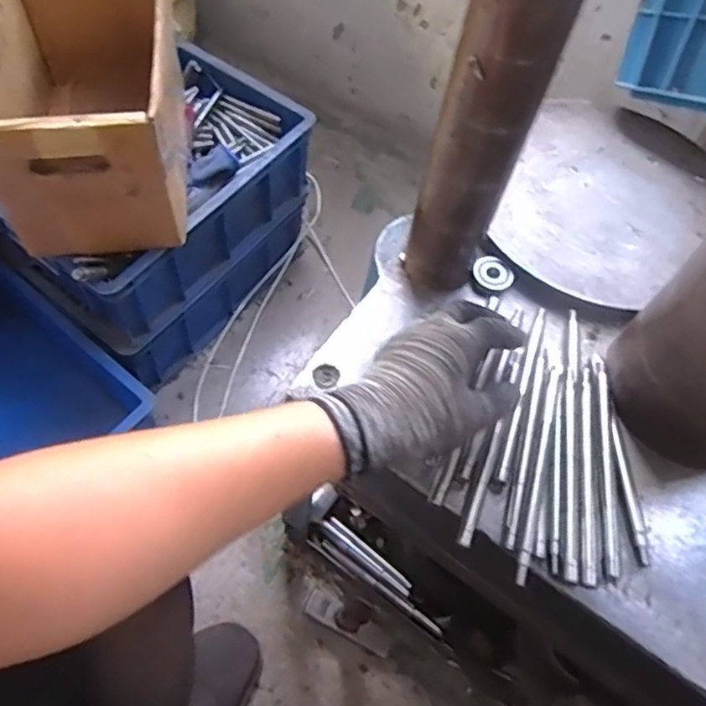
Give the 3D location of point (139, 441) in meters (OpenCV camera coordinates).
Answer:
(-0.126, 0.050, 0.371)

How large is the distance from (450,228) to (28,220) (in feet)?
1.56

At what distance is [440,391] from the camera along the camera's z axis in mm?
417

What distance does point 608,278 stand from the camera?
56.8 cm

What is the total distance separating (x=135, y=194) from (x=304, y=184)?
37.1 cm

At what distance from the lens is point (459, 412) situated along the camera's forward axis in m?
0.42

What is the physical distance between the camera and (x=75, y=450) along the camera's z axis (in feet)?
1.17

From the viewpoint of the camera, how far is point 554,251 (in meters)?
0.58

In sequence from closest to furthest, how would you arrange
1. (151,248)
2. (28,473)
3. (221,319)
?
(28,473)
(151,248)
(221,319)

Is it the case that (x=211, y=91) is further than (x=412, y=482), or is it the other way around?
(x=211, y=91)

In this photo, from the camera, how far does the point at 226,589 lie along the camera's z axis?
2.788ft

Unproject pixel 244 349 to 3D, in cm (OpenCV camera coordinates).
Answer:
(-17.6, -0.9, 101.2)

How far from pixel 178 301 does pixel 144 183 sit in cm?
25.1

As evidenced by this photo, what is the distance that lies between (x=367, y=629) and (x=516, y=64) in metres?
0.71

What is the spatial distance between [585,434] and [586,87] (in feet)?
2.19

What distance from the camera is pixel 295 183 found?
95.9cm

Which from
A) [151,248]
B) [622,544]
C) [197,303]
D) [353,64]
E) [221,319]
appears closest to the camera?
[622,544]

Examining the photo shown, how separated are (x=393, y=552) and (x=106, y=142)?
1.968 ft

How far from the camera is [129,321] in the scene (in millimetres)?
810

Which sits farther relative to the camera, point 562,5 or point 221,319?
point 221,319

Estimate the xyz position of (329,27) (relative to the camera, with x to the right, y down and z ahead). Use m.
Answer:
(-0.048, -0.623, 1.170)

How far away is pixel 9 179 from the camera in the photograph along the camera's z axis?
626 mm

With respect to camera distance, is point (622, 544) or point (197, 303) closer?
point (622, 544)
